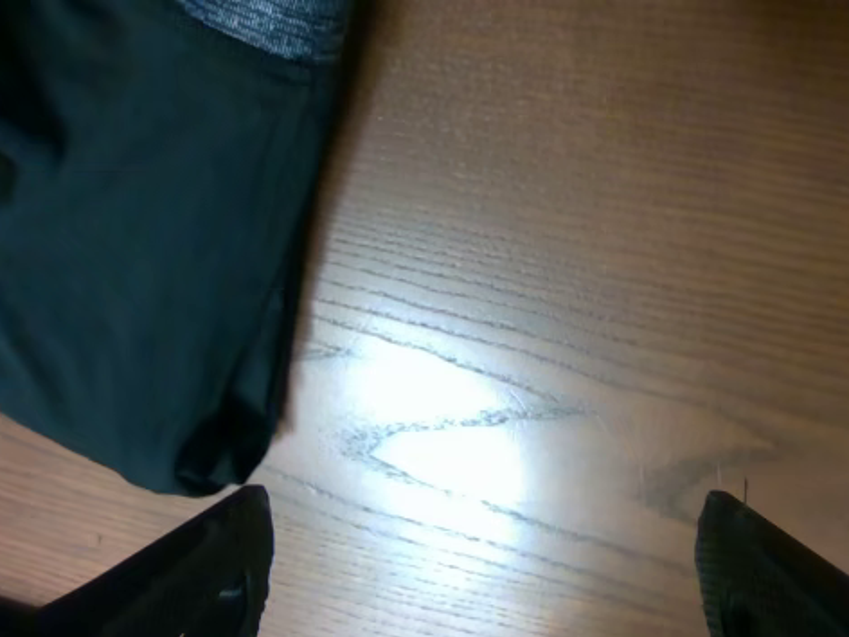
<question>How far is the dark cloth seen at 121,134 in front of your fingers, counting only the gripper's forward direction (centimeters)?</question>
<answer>~18.4 centimeters.</answer>
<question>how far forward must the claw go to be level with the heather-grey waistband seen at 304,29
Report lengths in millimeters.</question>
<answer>~175 millimeters.</answer>
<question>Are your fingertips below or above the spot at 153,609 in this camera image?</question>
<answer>Above.</answer>
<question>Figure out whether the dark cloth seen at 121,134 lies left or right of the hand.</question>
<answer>Left.</answer>
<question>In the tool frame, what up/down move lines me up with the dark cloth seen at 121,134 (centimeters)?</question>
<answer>Up by 4.1 centimeters.</answer>
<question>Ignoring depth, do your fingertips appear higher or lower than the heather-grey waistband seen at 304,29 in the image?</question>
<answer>Lower.</answer>
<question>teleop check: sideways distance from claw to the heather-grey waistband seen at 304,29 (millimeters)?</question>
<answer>Left by 70 millimeters.</answer>
